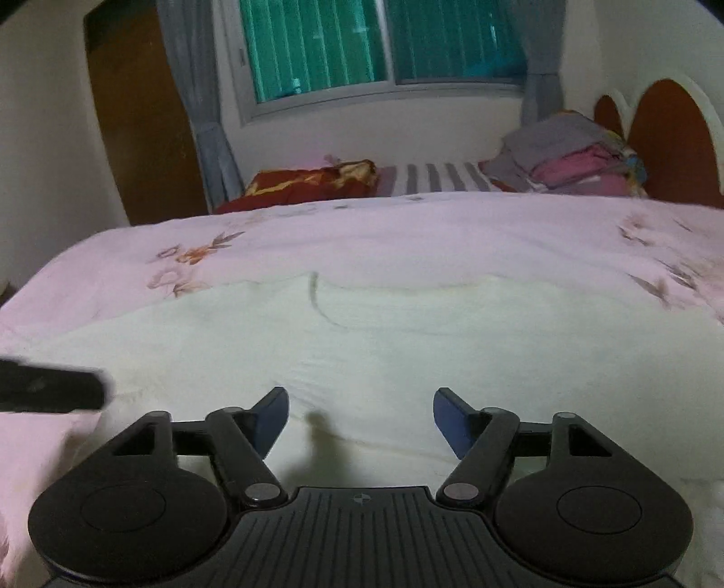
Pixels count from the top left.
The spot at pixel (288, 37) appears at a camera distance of 54.5 in.
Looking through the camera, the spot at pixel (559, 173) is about 40.5 in away.
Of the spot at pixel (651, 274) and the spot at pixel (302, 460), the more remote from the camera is the spot at pixel (651, 274).
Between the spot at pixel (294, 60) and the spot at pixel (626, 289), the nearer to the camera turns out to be the spot at pixel (626, 289).
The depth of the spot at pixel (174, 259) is 15.6 in.
